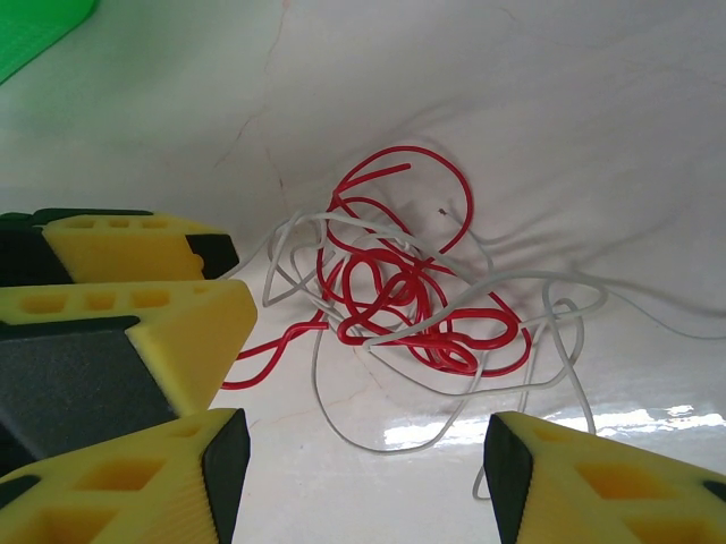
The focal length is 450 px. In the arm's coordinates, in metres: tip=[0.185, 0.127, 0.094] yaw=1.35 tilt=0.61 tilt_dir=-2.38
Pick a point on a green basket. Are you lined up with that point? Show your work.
Green basket: pixel (31, 23)
Spot straight below the gripper: (475, 340)
Gap right in the picture ≈ -0.241 m
Gap up in the picture ≈ 0.146 m
Picture right, in the arm's axes = (cos(yaw), sin(yaw)) = (cos(1.35), sin(1.35)) = (0.219, 0.976)
Picture up, in the arm's axes = (-sin(yaw), cos(yaw)) = (-0.976, 0.219)
Move = gap right × picture right + gap up × picture up = -0.241 × (0.219, 0.976) + 0.146 × (-0.976, 0.219) = (-0.195, -0.203) m
New position = tip + move = (0.185, 0.127) + (-0.195, -0.203) = (-0.010, -0.076) m
Distance to move = √((-0.195)² + (-0.203)²) = 0.281 m
Lined up (within 0.02 m)? 0.281 ≥ 0.02, so no
